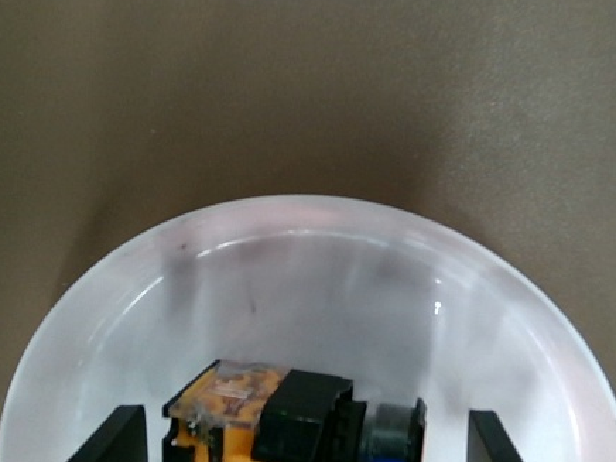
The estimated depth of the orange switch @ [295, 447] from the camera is 5.4 inches.
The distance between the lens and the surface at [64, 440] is 7.1 inches.
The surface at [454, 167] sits 6.2 inches from the camera.
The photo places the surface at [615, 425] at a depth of 5.7 inches.
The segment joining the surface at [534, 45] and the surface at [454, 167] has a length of 1.6 inches.
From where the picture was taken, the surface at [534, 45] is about 5.8 inches away.
